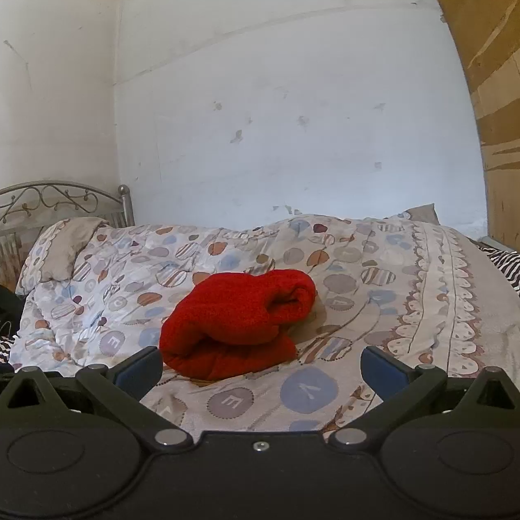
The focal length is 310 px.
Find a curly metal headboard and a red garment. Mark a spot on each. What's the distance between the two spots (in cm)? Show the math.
Curly metal headboard: at (37, 205), depth ≈ 135.8 cm
Red garment: at (238, 324), depth ≈ 37.0 cm
Gap in the image plane ≈ 131.2 cm
Depth gap = 135.8 − 37.0 = 98.8 cm
Distance = √(gap in the image plane² + depth gap²) = √(131.2² + 98.8²) = 164.2 cm
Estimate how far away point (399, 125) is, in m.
1.368
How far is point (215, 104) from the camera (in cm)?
167.8
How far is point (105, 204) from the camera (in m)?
1.870
